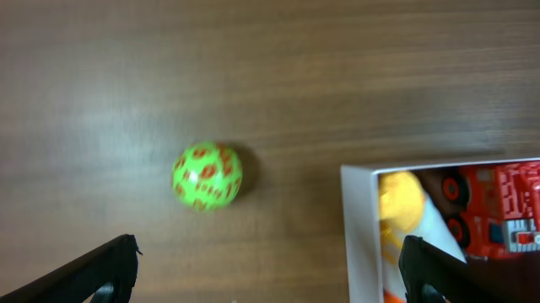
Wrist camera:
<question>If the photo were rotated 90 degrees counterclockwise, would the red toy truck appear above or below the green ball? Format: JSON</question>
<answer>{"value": "above"}</answer>
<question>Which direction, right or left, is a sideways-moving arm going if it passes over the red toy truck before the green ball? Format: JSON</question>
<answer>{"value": "left"}</answer>
